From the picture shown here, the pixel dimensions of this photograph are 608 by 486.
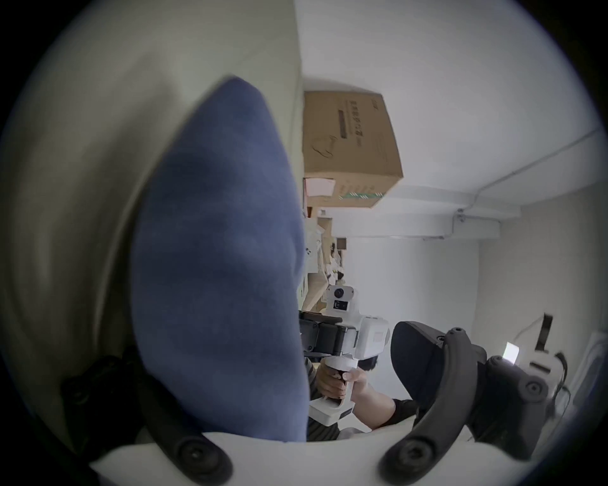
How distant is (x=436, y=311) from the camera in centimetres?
280.5

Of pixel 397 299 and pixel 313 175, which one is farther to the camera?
pixel 397 299

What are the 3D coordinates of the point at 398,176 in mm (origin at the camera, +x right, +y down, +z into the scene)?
(449, -324, 748)

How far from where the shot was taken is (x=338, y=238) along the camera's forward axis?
10.415 ft

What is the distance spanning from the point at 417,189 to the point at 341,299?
257.3 cm

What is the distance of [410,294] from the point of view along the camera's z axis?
2.93 m

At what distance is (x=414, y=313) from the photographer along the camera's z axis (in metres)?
2.88

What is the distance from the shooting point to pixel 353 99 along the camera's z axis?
0.81 meters

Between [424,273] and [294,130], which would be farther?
[424,273]

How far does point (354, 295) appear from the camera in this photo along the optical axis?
0.24m

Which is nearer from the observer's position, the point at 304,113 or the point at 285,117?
the point at 285,117

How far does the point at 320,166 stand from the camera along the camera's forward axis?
0.77m

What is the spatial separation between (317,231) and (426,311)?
331.6 cm

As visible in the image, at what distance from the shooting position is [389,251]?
3.06 meters

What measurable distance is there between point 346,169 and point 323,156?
0.12 meters

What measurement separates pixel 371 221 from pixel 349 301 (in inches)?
118.73

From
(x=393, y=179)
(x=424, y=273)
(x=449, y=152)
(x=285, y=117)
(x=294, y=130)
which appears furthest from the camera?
(x=424, y=273)

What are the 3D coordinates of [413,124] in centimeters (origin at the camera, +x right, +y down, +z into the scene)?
(82.5, -90.6, 100.5)

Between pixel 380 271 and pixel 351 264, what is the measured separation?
22.04 inches

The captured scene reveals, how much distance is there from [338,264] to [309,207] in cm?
203.9

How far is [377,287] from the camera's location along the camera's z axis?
303.4 centimetres

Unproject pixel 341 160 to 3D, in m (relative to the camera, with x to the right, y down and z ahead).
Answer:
(0.173, -0.388, 0.768)

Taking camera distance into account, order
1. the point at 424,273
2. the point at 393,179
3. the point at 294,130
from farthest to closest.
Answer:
the point at 424,273, the point at 393,179, the point at 294,130
